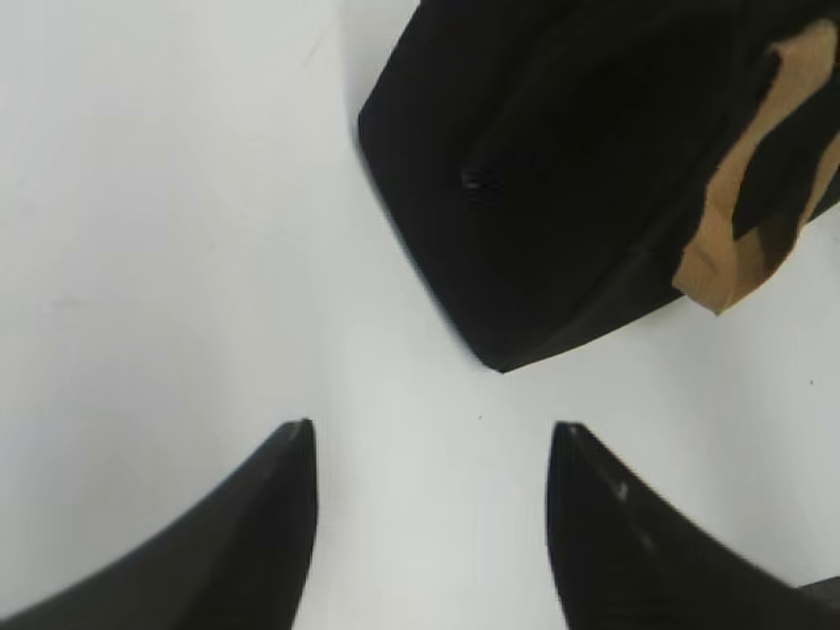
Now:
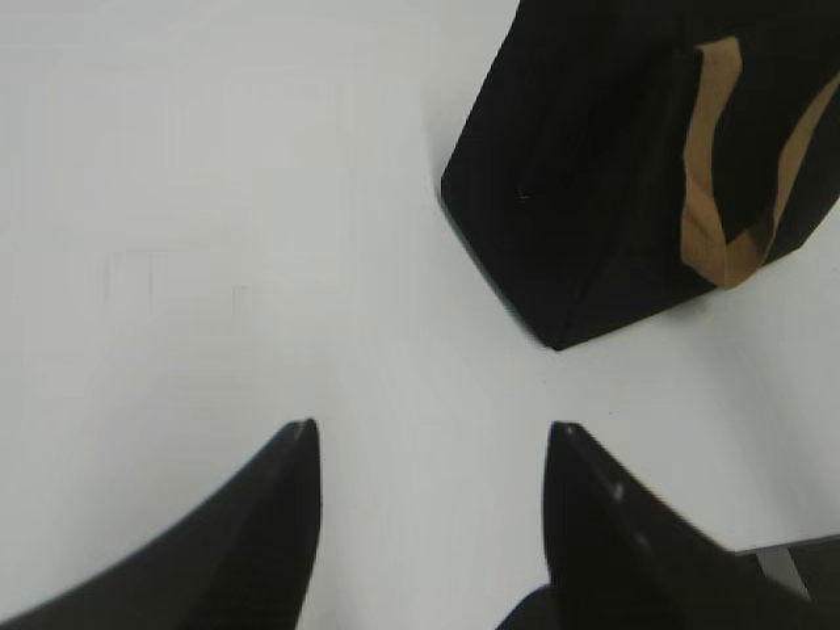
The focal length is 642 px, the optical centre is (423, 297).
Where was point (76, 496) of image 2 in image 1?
out of view
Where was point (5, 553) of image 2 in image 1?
out of view
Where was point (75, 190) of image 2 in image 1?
out of view
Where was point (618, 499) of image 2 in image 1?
on the gripper
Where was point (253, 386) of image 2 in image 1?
[45, 475]
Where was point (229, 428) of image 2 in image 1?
[13, 546]
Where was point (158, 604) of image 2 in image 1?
on the gripper
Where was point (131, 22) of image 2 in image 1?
out of view
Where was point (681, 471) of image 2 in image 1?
hidden
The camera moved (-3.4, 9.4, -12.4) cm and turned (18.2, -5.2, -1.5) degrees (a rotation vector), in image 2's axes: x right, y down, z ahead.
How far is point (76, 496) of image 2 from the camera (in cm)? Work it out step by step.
Match in image 1: out of view, so can't triangulate
Depth ≈ 31.2 cm
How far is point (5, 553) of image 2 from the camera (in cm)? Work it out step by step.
Match in image 1: out of view, so can't triangulate
Depth ≈ 29.4 cm
